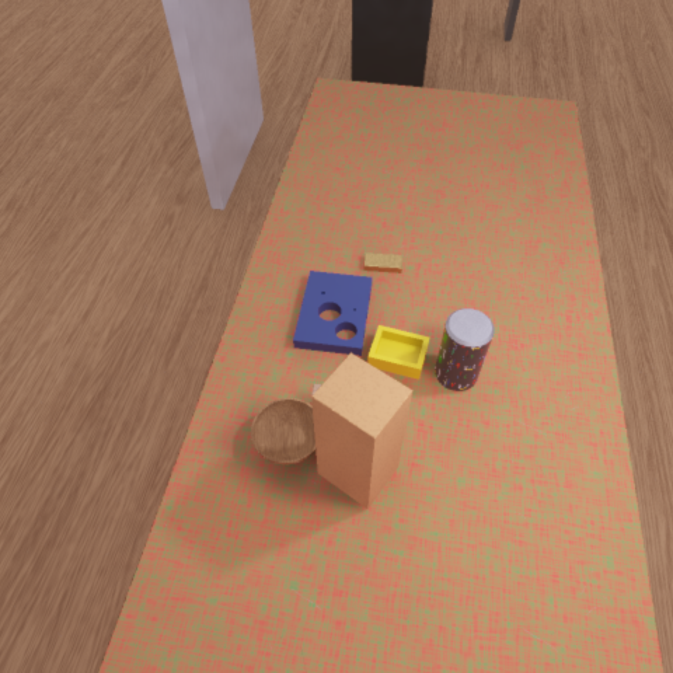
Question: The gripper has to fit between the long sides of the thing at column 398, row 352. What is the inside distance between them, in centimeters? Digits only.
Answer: 4.7

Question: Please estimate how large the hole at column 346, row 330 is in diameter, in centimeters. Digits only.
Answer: 3.5

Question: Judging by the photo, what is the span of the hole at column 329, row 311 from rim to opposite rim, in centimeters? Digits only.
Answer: 3.8

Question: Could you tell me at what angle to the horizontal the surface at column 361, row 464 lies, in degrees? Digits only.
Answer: 90

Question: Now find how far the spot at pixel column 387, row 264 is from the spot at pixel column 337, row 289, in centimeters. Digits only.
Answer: 10.9

